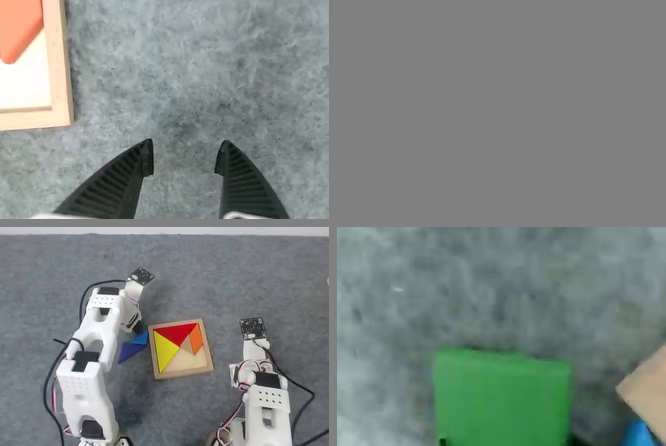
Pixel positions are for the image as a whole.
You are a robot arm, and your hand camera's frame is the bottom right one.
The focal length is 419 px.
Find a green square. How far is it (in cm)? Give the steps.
Location: (503, 409)
Edge pixels: (435, 415), (569, 427)
Size in the image = √((569 − 435)² + (427 − 415)²) = 135 px
Real size ≈ 3.5 cm
Distance from the camera = focal length × real size ÷ size in the image = 419 × 3.5 ÷ 135 = 10.9 cm
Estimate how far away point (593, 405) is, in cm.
12.0
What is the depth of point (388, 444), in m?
0.12
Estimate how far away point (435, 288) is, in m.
0.11
